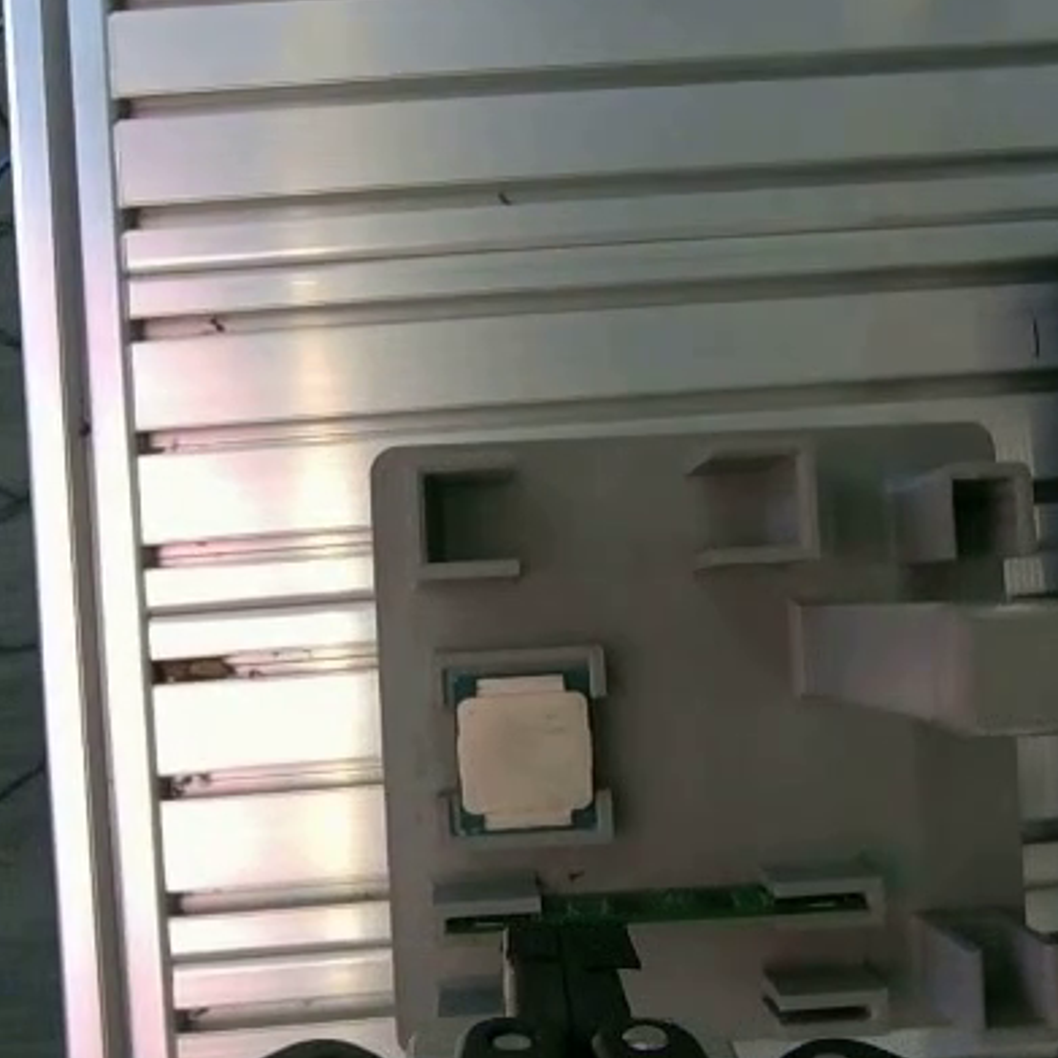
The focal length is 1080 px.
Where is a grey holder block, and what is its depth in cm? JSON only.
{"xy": [975, 669], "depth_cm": 23.0}
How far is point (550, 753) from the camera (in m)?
0.349
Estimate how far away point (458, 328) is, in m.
0.375
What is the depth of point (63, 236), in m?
0.372
